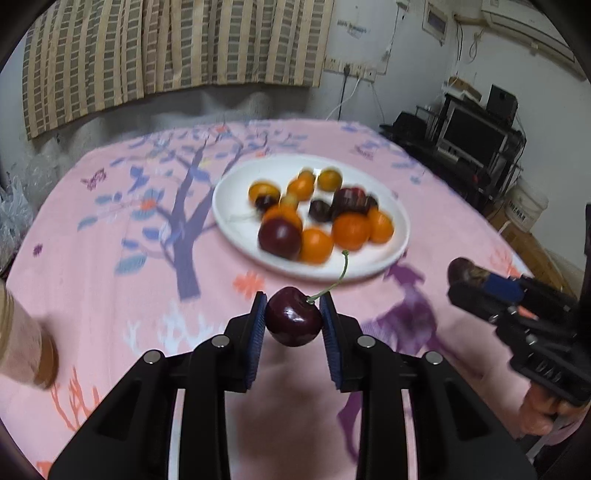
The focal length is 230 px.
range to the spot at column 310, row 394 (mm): 146
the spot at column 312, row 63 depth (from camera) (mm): 733
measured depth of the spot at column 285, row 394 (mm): 145
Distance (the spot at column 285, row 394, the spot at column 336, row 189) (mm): 280
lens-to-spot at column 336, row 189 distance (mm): 332
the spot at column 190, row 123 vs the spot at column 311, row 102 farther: spot at column 311, row 102
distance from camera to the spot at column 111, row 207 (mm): 259
